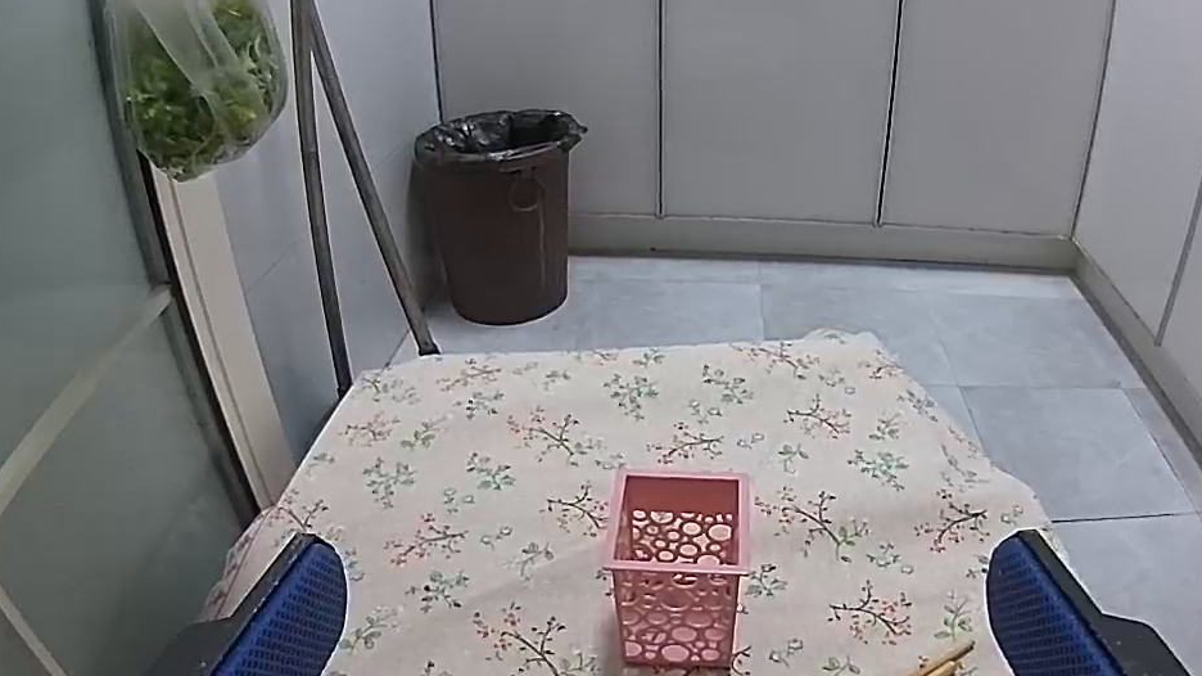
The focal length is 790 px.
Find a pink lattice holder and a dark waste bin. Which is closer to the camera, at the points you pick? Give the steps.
Pink lattice holder: at (681, 530), depth ≈ 46.8 cm
Dark waste bin: at (495, 176), depth ≈ 116.1 cm
Compare the depths: 46.8 < 116.1
Answer: pink lattice holder
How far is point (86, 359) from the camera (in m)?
0.404
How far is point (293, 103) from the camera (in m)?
0.849
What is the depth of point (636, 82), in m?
1.333
